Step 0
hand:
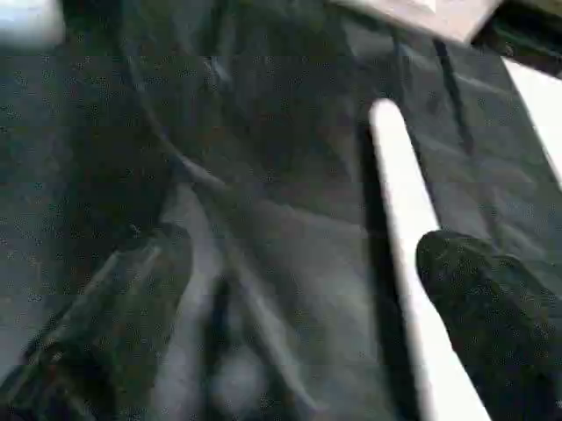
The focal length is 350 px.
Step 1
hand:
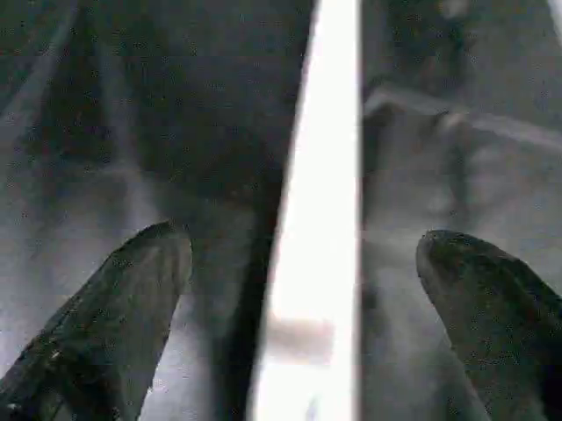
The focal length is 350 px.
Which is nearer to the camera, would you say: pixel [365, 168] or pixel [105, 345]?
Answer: Pixel [105, 345].
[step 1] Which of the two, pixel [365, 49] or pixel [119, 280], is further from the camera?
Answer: Pixel [365, 49].
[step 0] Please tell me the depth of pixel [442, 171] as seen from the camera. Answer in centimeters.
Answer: 31.7 cm.
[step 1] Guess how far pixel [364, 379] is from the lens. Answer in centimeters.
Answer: 16.5 cm.
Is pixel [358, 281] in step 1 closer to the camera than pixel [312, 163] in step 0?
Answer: Yes.
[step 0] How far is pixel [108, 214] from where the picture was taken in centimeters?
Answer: 20.5 cm.
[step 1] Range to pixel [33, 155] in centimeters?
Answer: 18.9 cm.
